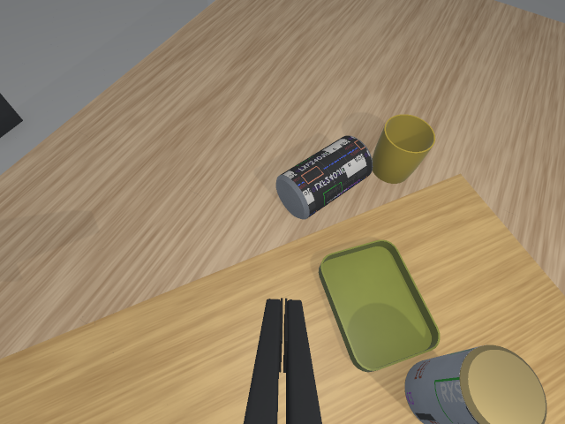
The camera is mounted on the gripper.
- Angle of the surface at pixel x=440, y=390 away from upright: 0°
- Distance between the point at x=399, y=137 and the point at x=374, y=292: 23 centimetres
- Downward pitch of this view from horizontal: 60°
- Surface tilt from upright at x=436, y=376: 0°
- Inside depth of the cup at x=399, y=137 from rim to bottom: 7 centimetres
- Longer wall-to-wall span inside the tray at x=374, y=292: 13 centimetres
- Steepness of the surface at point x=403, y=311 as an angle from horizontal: 0°
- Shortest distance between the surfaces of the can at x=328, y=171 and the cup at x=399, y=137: 2 centimetres
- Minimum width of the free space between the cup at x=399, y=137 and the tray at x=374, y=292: 10 centimetres
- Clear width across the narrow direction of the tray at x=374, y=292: 10 centimetres
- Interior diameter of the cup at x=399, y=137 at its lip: 6 centimetres
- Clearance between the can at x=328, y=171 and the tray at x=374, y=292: 5 centimetres
